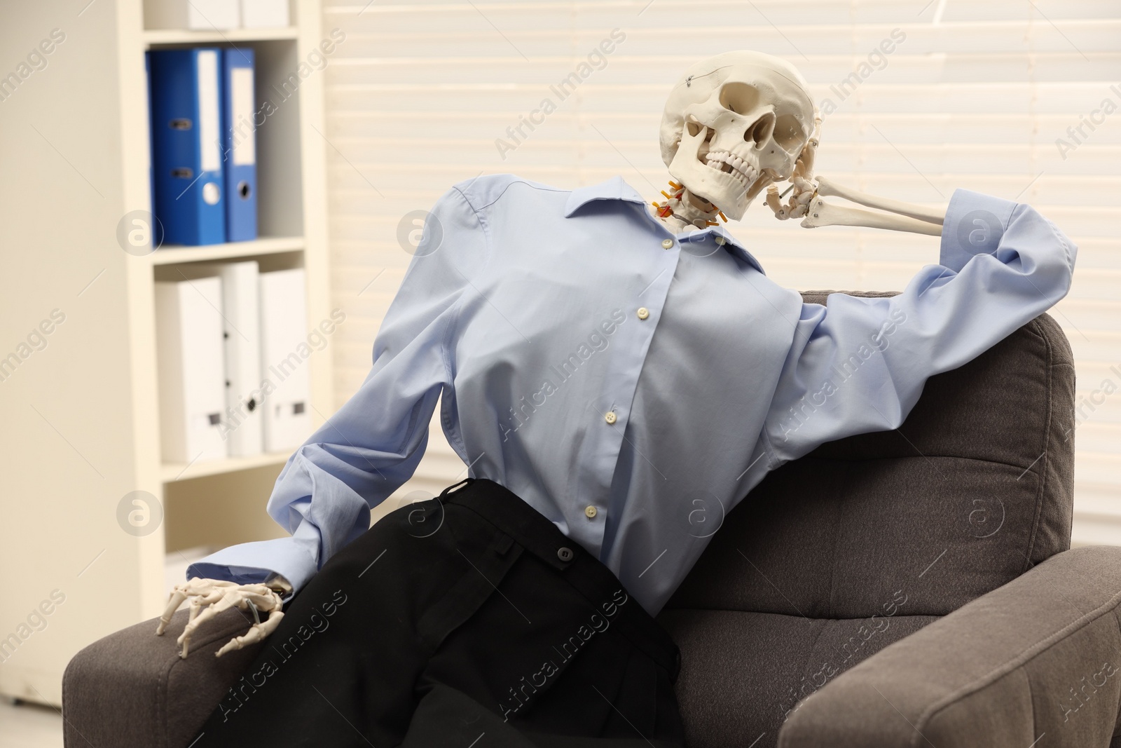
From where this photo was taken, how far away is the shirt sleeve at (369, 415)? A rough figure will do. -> around 211 centimetres
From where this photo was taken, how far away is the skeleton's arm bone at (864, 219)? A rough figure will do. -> around 220 centimetres
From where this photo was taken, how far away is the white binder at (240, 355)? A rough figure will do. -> around 301 centimetres
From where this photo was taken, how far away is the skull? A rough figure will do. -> around 213 centimetres
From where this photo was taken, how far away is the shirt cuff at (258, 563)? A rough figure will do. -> around 200 centimetres
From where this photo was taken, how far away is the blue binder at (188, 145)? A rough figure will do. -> around 289 centimetres
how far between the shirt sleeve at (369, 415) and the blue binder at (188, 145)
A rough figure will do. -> around 97 centimetres
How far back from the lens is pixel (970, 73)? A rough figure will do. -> around 274 centimetres
